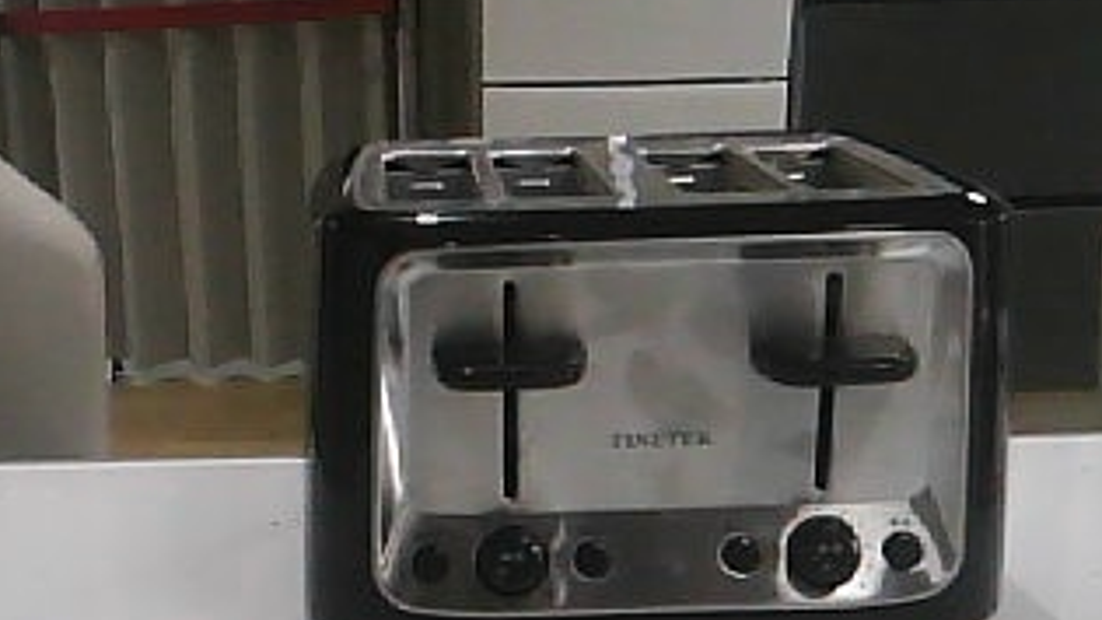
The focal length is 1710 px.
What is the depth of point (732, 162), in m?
0.73
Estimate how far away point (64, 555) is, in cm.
79.5
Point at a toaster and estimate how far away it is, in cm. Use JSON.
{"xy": [655, 387], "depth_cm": 61.8}
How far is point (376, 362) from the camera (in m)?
0.61
